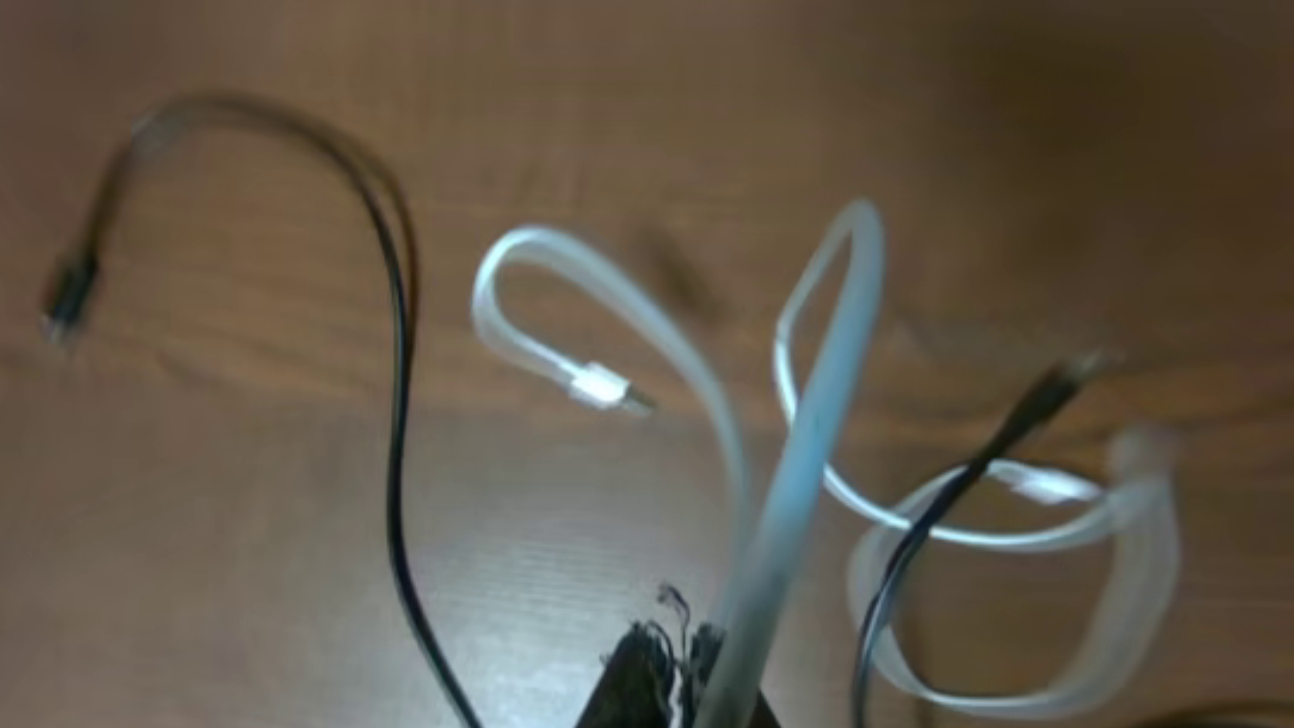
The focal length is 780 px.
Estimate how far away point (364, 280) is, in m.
0.32
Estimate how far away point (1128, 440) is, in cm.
29.0
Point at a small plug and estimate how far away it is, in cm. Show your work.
Position in the image: (79, 270)
Edges: (52, 339), (85, 255)
Span in pixels = sqrt((85 - 52)^2 + (339 - 255)^2) = 90 px
True span ≈ 4.1 cm
Depth = focal length * true span / span in pixels = 780 * 4.1 / 90 = 35.5 cm
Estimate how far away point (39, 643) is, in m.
0.35
